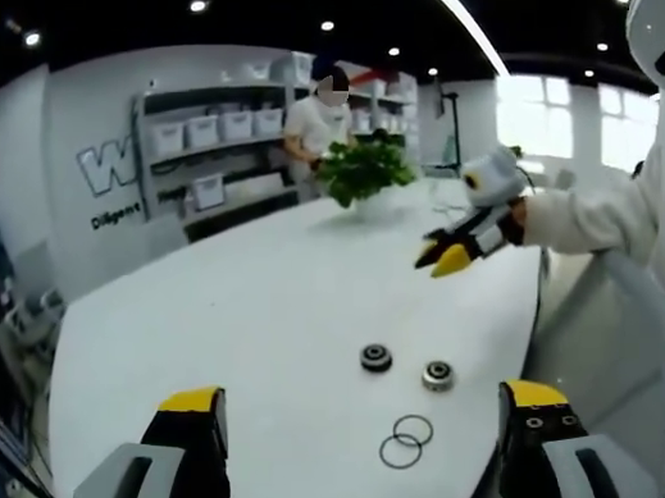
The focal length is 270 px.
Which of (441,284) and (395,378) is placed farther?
(441,284)

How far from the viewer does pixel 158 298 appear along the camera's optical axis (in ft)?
2.043

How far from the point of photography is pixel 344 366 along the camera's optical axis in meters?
0.355

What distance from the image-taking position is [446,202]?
3.868ft

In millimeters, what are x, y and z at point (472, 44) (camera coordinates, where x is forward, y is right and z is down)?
(3313, 2303, -3674)

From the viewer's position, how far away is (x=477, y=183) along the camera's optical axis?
311mm

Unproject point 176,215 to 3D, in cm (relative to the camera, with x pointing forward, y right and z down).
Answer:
(114.8, -75.0, -16.6)

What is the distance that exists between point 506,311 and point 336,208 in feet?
3.239

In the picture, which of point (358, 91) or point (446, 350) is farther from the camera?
point (358, 91)

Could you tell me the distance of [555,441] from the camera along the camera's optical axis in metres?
0.047

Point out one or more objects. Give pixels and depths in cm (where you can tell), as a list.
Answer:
- person (328, 122): 169.3 cm
- rings (404, 441)
- potted plant (359, 167): 88.7 cm

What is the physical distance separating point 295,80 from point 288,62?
0.220 metres

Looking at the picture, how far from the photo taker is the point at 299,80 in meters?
2.469

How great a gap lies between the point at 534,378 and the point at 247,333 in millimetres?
470

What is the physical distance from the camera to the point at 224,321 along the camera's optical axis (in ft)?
1.633

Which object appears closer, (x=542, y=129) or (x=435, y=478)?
(x=435, y=478)

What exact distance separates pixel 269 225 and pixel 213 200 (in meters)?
1.465

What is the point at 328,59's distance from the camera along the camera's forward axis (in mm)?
3336
